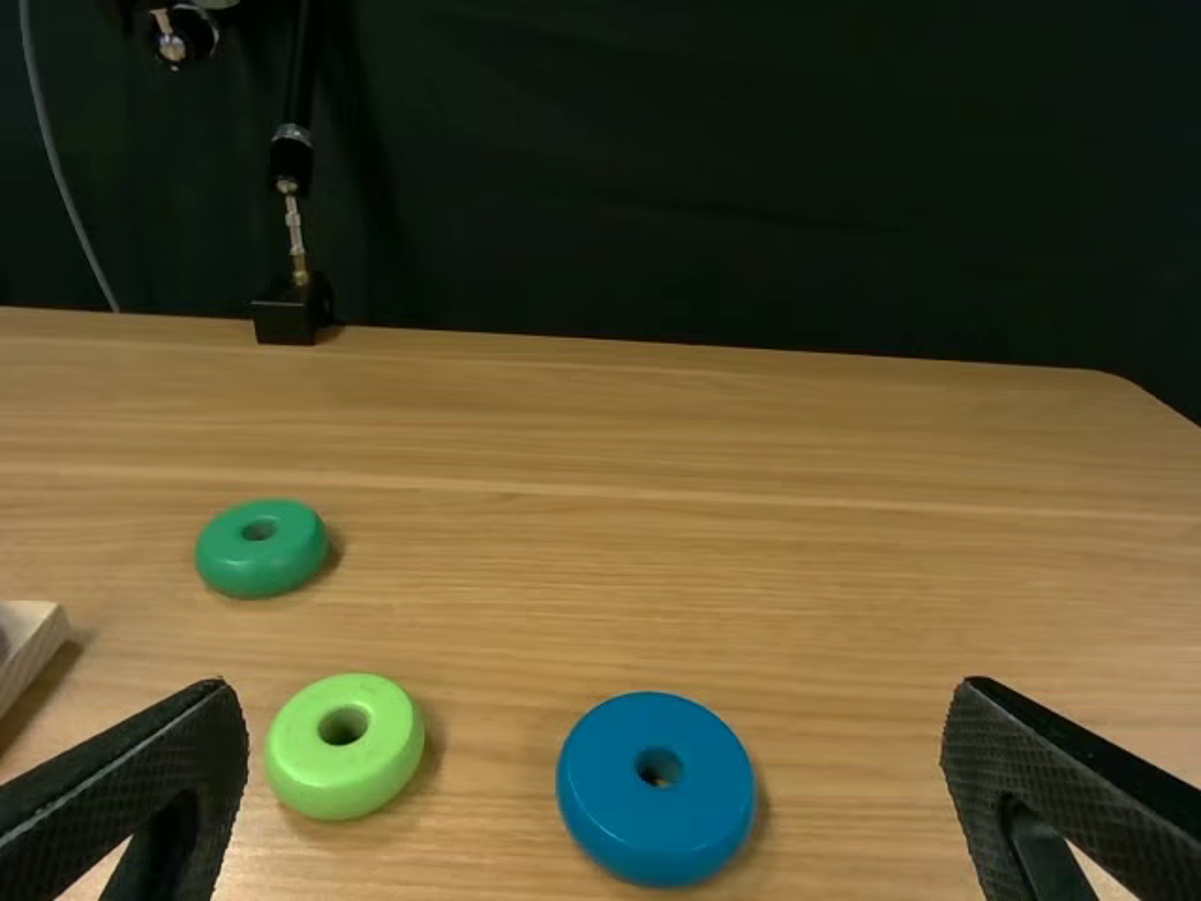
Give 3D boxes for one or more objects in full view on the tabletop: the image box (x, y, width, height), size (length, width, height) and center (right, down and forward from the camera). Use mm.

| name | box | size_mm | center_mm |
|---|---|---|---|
| blue ring | [557, 693, 201, 195] | [64, 62, 21] | [18, 117, 247] |

